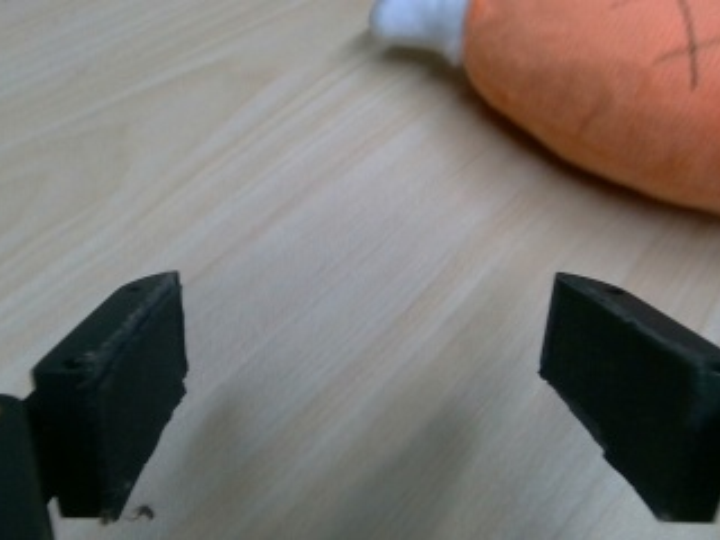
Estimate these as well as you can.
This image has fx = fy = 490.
> Guess how far the point at column 280, row 376 is from the lens. [metres] Round it. Number only.
0.12
> What's the distance to the point at column 570, row 259 from the camera position, in metres? Round it. Number only.
0.15
> Which sits closer to the camera, the point at column 473, row 473 or the point at column 149, row 383, in this frame?
point at column 149, row 383
